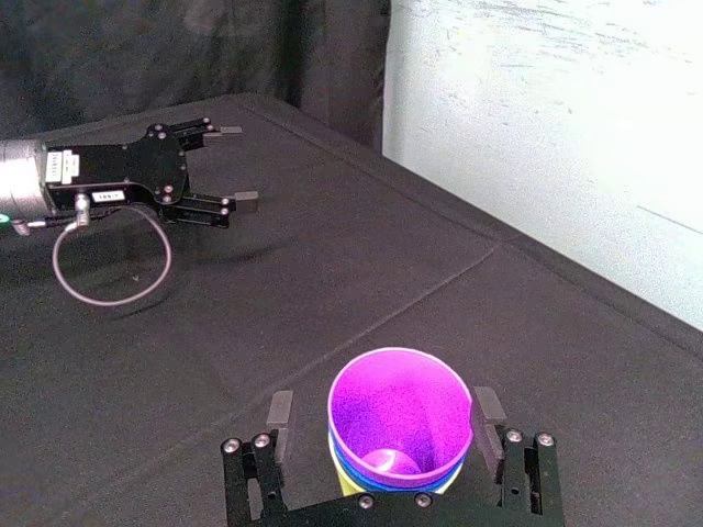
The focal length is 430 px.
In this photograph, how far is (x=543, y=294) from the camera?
0.396 meters

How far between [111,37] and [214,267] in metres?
0.451

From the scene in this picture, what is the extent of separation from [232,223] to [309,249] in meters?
0.097

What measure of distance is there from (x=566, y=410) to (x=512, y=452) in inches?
7.39

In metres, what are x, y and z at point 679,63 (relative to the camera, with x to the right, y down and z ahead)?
(0.388, -0.249, 0.515)

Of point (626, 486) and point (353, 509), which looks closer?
point (353, 509)

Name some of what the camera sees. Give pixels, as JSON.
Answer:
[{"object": "purple cup", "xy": [400, 411]}]

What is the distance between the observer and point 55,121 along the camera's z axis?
0.647 m

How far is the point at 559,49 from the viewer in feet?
2.032

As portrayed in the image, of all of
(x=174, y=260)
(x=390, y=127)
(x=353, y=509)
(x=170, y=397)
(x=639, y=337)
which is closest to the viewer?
(x=353, y=509)

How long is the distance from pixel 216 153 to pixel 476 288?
0.406 meters

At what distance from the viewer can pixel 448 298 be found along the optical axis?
39.1cm

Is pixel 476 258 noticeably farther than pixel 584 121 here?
No

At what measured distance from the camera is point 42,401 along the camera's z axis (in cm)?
30.0

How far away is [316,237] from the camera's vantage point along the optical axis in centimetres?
45.6

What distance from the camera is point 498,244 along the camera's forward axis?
1.491 ft

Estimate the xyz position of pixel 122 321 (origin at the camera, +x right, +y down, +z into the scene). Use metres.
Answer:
(-0.195, 0.042, 0.359)

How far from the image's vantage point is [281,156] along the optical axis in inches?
23.54
